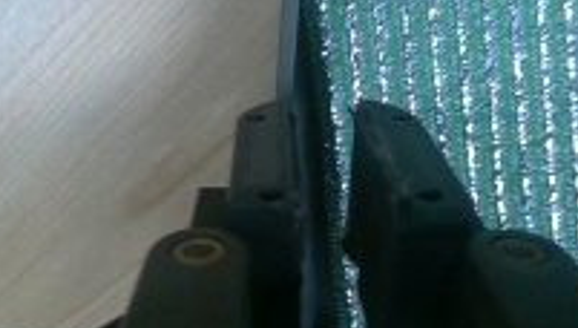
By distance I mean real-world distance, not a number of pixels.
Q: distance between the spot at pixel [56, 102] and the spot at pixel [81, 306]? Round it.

0.06 metres.

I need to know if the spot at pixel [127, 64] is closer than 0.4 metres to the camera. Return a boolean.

True

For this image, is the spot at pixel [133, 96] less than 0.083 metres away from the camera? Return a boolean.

False

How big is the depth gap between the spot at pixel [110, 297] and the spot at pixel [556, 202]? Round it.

0.03 metres.

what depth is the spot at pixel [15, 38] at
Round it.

0.16 metres.

